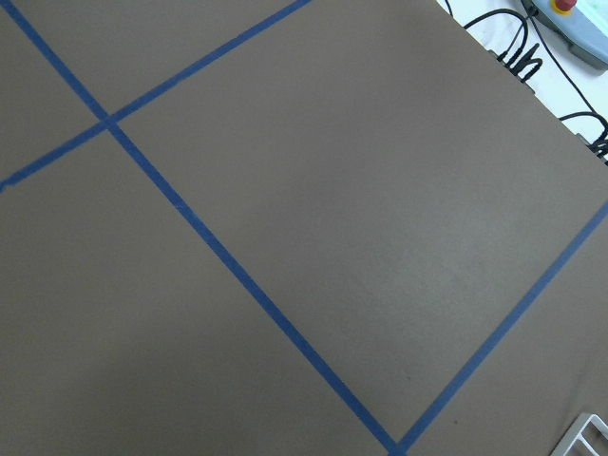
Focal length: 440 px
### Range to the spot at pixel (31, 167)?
about 15.3 inches

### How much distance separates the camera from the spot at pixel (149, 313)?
about 14.5 inches

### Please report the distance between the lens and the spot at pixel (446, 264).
about 17.0 inches

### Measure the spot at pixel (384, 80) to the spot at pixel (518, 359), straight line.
about 12.5 inches

